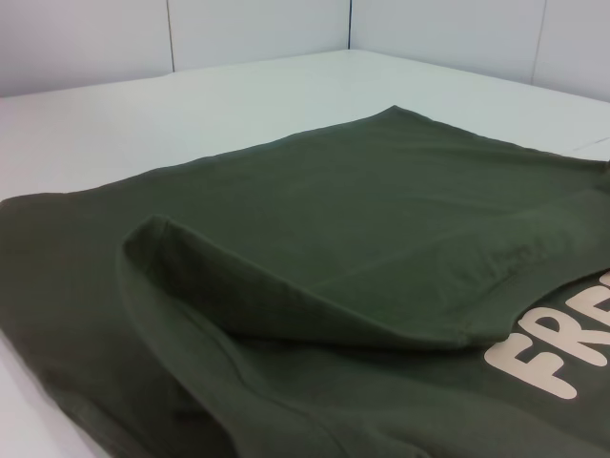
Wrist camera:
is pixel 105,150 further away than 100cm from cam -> No.
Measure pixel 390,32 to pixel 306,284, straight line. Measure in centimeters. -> 83cm.
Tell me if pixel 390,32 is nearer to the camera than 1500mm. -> Yes.
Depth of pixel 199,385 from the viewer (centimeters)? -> 27cm.
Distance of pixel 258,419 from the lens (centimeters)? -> 25cm.
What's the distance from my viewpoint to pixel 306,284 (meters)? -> 0.37m.
